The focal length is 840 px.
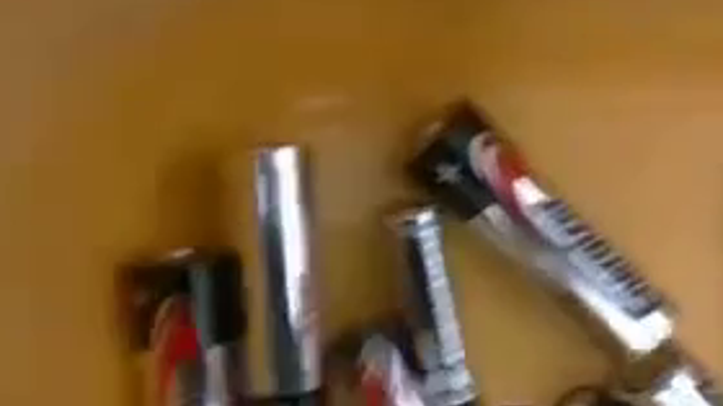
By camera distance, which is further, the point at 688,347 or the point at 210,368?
the point at 688,347

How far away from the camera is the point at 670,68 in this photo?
0.472 ft

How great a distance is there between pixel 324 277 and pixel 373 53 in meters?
0.035

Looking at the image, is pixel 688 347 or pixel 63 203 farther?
pixel 688 347

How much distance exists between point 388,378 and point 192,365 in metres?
0.030

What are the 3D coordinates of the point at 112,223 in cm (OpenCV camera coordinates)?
(-3.8, 0.3, 12.7)

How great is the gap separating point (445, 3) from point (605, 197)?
0.142 feet

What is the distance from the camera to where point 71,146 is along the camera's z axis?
124 millimetres

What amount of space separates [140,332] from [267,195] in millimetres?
29

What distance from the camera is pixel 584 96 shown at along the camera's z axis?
5.59 inches

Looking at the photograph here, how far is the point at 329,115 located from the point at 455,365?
0.044m

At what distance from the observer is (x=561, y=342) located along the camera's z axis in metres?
0.143

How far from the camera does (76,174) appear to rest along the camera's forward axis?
125mm

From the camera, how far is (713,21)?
0.139m

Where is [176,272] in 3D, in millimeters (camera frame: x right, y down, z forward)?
(-27, 10, 123)

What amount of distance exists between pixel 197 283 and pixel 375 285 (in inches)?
1.16

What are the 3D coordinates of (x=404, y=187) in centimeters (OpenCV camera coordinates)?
(0.7, -0.2, 13.6)

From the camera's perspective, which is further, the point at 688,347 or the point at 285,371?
the point at 688,347

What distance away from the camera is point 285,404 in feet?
0.411

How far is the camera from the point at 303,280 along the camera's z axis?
0.409 ft

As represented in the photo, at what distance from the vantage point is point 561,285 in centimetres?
13.5
